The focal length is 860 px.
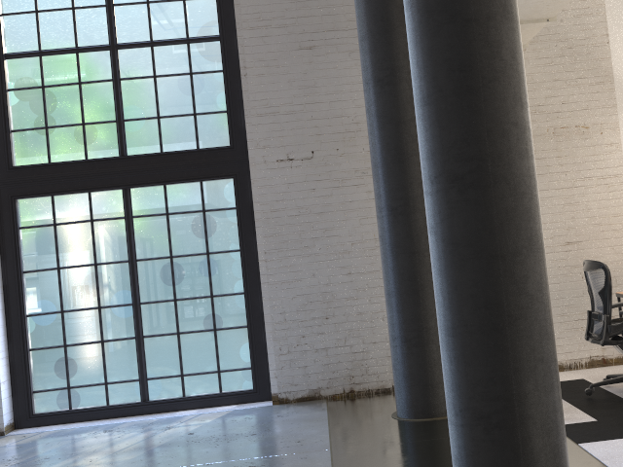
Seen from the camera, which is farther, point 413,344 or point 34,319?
point 34,319

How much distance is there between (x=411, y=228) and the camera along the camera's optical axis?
6.82 m

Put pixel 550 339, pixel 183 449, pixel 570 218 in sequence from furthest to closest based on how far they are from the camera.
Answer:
1. pixel 570 218
2. pixel 183 449
3. pixel 550 339

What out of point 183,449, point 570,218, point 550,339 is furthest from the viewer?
point 570,218

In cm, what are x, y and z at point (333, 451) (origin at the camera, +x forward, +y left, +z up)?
(609, -16, -152)

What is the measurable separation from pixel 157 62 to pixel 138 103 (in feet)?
1.46

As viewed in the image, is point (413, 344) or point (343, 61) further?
point (343, 61)

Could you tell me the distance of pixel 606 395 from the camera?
22.6ft

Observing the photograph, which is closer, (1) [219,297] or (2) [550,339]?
(2) [550,339]

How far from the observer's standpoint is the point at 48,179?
8518 millimetres

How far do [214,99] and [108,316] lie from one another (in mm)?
2361

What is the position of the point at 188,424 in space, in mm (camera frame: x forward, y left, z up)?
(7721, 1074, -1675)

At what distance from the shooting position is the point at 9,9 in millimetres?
8613

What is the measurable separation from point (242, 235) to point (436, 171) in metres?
4.83

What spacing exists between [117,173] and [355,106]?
2414mm

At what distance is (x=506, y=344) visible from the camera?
3.72m

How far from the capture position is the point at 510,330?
372cm

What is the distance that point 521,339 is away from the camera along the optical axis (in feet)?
12.2

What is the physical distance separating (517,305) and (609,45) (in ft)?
17.8

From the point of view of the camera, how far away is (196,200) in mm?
8576

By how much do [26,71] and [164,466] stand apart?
4.37m

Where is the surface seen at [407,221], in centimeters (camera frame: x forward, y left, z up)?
(682, -76, 10)

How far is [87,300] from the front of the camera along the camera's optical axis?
8564 millimetres
